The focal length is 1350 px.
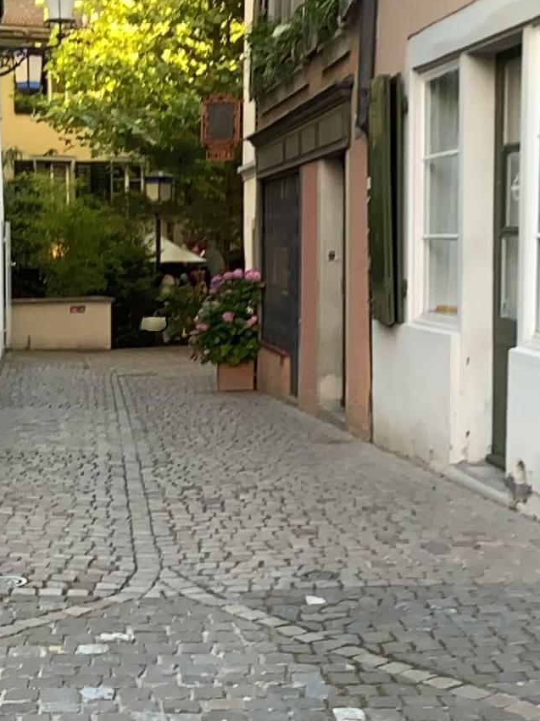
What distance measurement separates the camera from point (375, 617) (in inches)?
177

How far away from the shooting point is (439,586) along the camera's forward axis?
4911mm

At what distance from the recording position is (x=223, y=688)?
377 centimetres

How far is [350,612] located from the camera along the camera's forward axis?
15.0 ft
